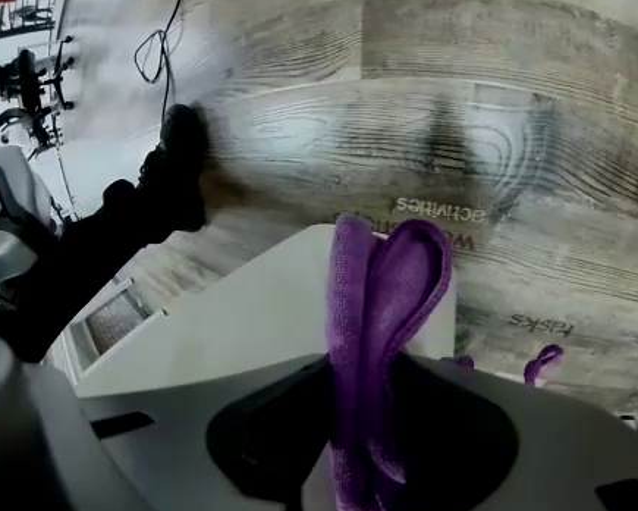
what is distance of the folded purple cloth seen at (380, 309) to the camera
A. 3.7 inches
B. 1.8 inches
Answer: A. 3.7 inches
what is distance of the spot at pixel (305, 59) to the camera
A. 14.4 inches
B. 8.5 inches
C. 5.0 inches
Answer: B. 8.5 inches
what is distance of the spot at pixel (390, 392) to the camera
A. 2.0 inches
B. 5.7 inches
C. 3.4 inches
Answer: C. 3.4 inches
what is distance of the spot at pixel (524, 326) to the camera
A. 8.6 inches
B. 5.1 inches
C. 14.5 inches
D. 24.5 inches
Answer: A. 8.6 inches
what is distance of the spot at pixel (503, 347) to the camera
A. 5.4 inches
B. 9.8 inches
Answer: B. 9.8 inches
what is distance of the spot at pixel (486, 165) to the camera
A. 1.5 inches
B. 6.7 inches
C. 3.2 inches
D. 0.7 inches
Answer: B. 6.7 inches
